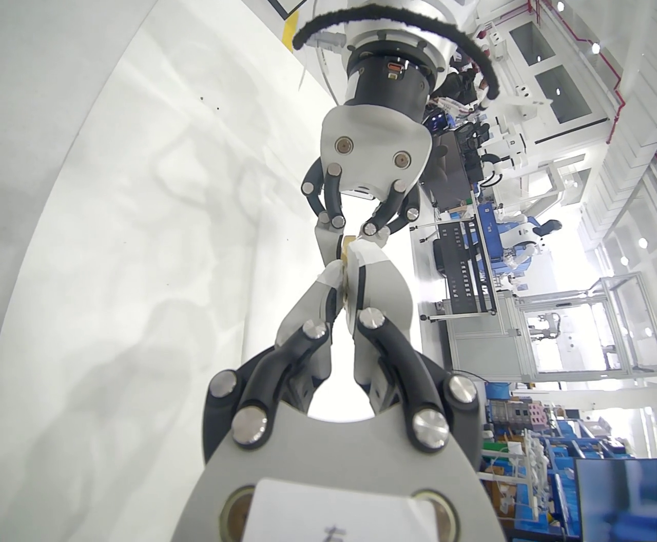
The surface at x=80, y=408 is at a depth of 12.3cm.
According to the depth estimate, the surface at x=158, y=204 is 17.8cm from the camera.
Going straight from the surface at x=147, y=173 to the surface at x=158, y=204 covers 2.4cm.
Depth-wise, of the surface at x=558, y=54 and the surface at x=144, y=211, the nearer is the surface at x=144, y=211.
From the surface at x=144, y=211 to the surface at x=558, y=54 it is 824.5cm.
